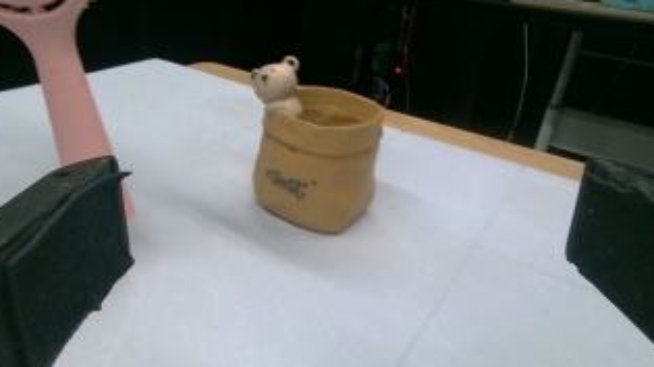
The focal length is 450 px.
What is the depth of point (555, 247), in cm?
29.5
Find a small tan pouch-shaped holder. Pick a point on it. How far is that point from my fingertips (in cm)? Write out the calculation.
Where the fingertips would meet: at (343, 194), depth ≈ 11.2 cm
Small tan pouch-shaped holder: at (320, 144), depth ≈ 26.7 cm
Ahead = object depth - fingertip depth = 26.7 - 11.2 = 15.5 cm
Right of the fingertips ≈ -0.1 cm
Down from the fingertips ≈ -1.8 cm
Straight-line distance = sqrt(ahead^2 + right^2 + down^2) = sqrt(15.5^2 + (-0.1)^2 + (-1.8)^2) = 15.6 cm
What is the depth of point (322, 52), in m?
1.554
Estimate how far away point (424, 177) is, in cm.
37.6
